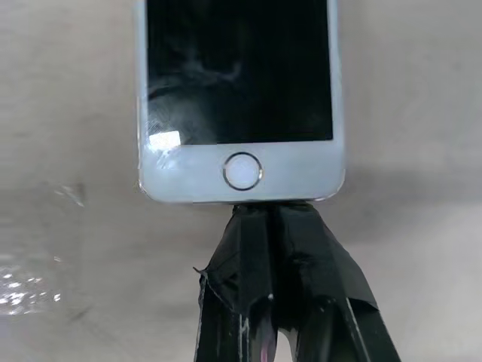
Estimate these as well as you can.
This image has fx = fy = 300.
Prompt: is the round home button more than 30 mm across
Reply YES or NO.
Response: NO.

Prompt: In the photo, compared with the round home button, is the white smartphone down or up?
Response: up

